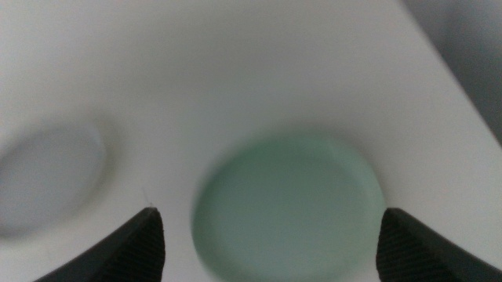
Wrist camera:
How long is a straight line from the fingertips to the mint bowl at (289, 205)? 25 centimeters, roughly.
